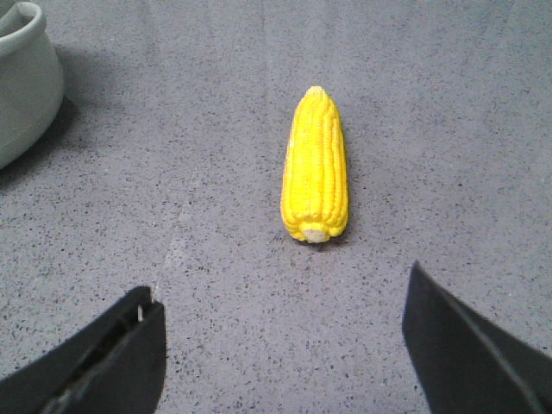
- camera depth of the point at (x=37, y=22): 12.5 inches
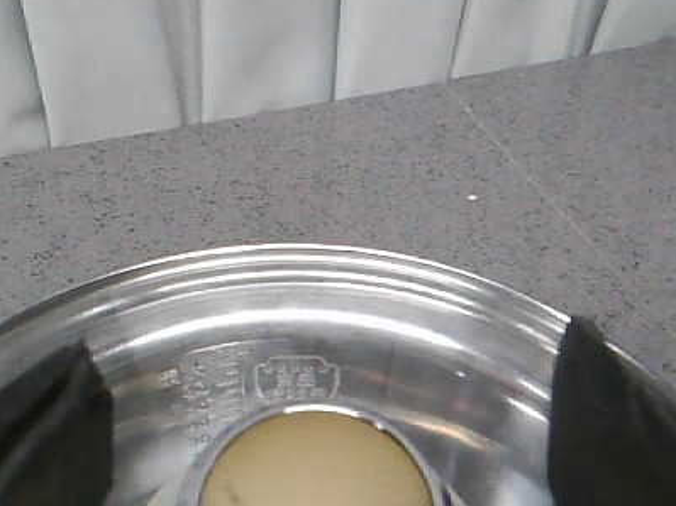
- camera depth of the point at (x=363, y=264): 9.9 inches
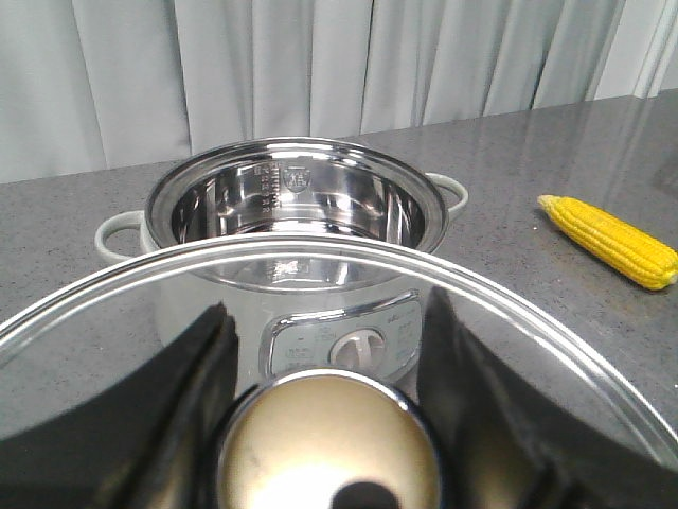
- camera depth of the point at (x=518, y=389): 3.4 inches
